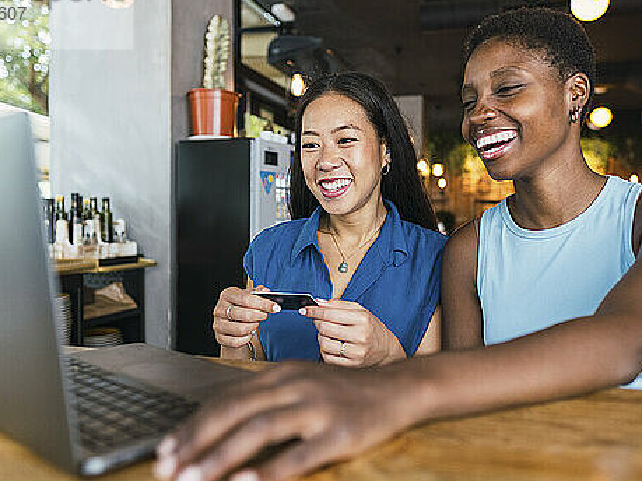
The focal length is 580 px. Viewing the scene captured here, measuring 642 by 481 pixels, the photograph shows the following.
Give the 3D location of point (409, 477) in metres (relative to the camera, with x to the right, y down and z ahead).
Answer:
(0.07, 0.20, 0.49)

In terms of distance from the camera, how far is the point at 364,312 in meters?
1.04

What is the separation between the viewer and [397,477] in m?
0.49

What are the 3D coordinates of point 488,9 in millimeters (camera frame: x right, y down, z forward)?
(1738, -2397, 5854)

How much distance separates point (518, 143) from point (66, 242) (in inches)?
106

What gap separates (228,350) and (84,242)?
220 cm

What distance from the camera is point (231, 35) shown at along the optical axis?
4367mm

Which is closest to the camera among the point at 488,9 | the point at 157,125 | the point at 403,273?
the point at 403,273

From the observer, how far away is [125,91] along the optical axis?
3810 mm

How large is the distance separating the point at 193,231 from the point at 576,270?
289 centimetres

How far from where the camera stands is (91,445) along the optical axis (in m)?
0.53

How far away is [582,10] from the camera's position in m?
3.66

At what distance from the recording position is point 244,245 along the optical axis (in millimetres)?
3581

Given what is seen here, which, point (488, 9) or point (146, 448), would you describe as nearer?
point (146, 448)

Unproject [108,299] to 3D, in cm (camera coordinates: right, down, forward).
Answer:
(-123, 34, 340)

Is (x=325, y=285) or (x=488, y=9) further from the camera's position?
(x=488, y=9)

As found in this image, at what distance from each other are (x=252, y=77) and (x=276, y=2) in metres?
1.17

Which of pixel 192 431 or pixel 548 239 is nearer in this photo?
pixel 192 431

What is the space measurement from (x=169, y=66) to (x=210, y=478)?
11.8ft

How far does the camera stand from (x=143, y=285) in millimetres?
3618

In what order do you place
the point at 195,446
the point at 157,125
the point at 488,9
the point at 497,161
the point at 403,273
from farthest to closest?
the point at 488,9 → the point at 157,125 → the point at 403,273 → the point at 497,161 → the point at 195,446

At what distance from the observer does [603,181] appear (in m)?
1.23

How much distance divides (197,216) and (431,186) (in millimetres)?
8985
